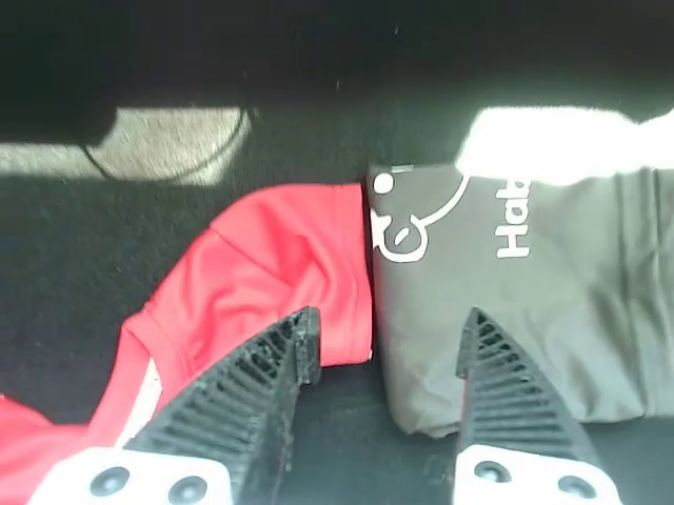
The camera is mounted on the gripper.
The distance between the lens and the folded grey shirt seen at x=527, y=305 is 26.8 cm.
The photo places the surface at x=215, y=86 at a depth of 30.1 cm.
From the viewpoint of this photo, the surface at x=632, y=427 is 28.5 cm away.
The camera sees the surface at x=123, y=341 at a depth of 26.6 cm.
